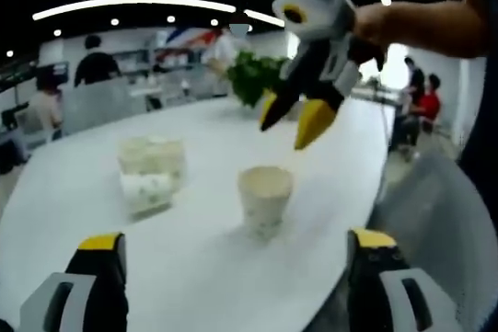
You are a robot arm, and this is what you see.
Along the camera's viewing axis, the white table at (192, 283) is 192 millimeters out.
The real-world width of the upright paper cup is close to 57 millimeters.
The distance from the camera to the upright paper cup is 215 millimeters.
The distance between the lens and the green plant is 754 millimeters.
